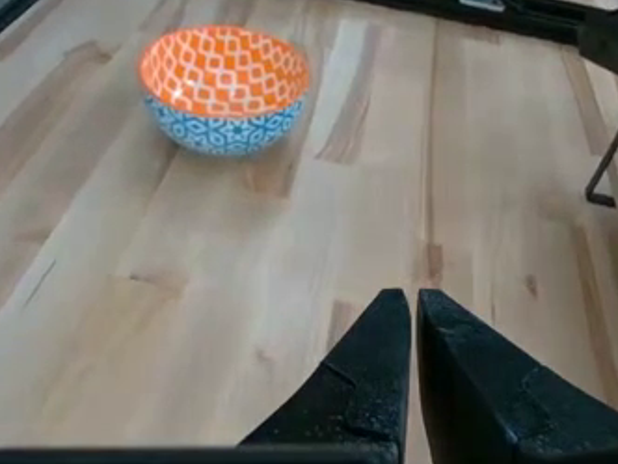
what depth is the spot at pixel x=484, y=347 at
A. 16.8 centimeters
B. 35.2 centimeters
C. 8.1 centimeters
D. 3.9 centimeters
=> C
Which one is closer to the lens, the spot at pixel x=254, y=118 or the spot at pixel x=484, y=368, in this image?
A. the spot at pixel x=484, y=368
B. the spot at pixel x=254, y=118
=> A
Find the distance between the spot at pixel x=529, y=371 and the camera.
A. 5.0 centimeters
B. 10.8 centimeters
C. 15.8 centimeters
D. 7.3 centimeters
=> D
